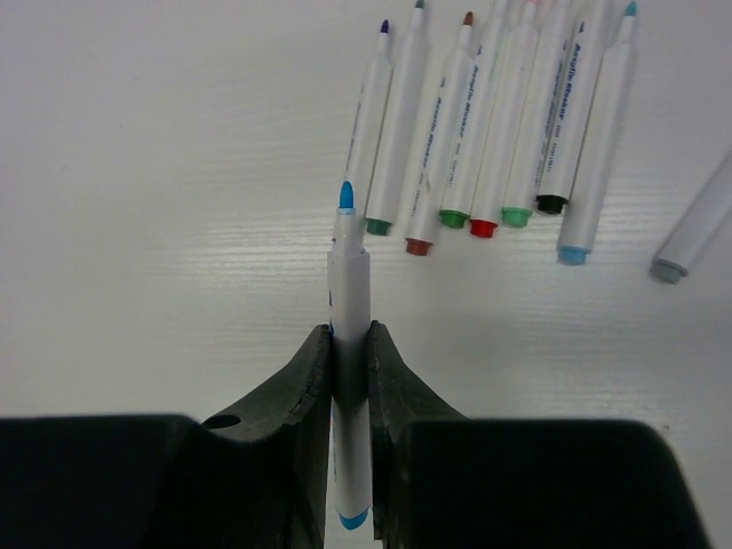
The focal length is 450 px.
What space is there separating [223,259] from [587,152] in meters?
0.182

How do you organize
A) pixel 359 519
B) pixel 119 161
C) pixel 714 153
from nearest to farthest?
pixel 359 519, pixel 714 153, pixel 119 161

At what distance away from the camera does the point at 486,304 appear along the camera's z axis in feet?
0.685

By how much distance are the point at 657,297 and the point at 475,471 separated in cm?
20.0

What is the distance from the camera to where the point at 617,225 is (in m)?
0.195

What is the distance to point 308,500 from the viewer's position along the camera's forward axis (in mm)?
81

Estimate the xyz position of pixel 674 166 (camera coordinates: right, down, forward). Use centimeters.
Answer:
(13.0, -4.7, 19.0)

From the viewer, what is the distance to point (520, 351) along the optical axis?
0.206 metres

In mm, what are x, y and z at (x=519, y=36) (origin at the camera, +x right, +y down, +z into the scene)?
(67, -107, 198)

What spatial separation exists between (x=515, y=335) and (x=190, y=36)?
0.226m

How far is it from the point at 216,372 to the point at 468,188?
159 mm

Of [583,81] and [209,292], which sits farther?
[209,292]

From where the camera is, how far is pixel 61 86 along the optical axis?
0.256m

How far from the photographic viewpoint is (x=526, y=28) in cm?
19.7

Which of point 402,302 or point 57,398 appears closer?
point 402,302

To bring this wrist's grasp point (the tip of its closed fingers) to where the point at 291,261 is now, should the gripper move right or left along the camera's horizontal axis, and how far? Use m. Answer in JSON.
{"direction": "left", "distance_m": 0.034}

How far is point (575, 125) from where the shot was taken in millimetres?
194

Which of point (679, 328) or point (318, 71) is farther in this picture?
point (318, 71)

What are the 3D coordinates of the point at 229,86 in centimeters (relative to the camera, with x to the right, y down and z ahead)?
(-7.2, -10.0, 23.4)

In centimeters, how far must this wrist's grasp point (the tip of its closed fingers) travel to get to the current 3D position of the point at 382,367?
4.6

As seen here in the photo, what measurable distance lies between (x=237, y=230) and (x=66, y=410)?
0.494 ft

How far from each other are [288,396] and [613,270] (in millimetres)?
166

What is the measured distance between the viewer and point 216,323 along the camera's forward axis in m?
0.239

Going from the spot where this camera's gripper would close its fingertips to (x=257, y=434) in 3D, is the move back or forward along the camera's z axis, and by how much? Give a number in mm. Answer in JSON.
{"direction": "back", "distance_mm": 84}

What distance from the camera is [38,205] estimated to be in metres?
0.261

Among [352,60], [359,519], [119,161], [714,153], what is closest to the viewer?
[359,519]

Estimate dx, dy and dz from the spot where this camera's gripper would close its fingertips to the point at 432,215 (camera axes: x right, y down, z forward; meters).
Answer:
(0.035, -0.048, 0.057)
